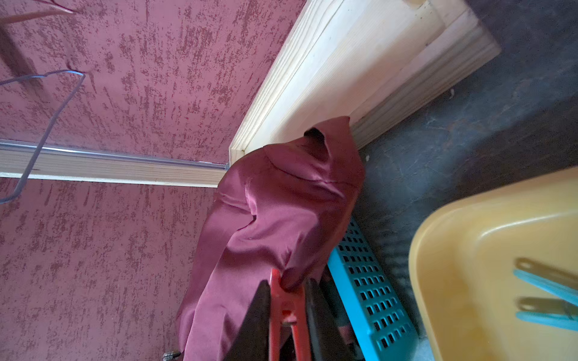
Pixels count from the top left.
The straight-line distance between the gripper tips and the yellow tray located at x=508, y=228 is 7.0 in.
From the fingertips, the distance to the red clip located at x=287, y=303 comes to 0.5 in.
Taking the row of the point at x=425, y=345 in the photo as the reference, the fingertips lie above it.
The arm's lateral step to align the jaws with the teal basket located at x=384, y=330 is 3.2 in to the right.
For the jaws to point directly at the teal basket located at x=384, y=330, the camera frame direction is down.
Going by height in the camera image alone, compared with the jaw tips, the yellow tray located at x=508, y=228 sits higher.
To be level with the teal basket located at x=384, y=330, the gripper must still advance 1.4 in.
